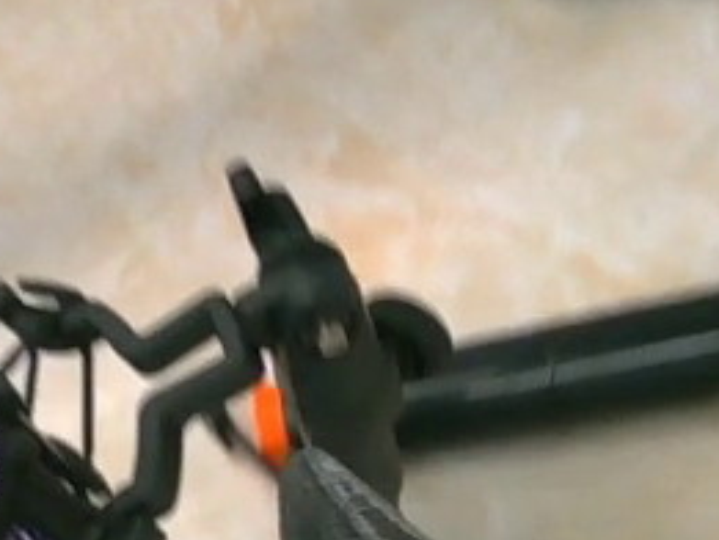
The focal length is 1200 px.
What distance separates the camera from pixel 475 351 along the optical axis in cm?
39.1

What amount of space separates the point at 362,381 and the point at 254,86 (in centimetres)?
31.6

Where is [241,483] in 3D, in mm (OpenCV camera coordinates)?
(-41, 73, 409)

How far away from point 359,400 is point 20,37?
406 millimetres

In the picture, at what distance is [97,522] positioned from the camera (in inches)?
8.27

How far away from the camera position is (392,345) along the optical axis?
0.25m

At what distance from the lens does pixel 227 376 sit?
0.21 metres

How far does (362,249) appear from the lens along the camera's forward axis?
1.524 ft

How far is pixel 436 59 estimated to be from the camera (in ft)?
1.71

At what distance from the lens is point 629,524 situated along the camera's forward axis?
386mm

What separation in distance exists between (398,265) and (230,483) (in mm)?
106

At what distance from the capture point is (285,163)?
1.629 feet

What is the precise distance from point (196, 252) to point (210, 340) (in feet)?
0.86

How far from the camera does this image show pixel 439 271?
0.45 metres

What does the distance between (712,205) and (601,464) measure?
0.364 ft

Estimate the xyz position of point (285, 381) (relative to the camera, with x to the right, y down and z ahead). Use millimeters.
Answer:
(-15, 21, 225)

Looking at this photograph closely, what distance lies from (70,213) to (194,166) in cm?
5.6

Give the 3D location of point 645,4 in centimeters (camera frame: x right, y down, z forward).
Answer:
(11.2, -10.8, 52.1)
